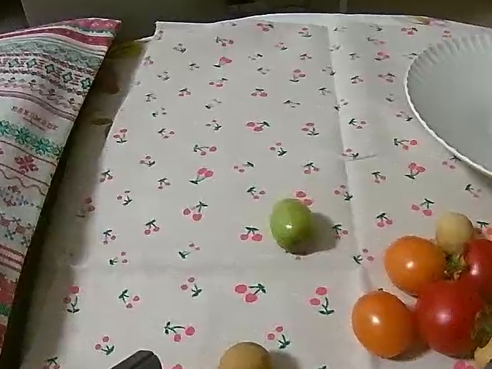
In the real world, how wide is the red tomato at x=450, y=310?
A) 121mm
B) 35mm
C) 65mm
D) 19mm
B
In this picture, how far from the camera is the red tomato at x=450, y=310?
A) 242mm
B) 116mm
A
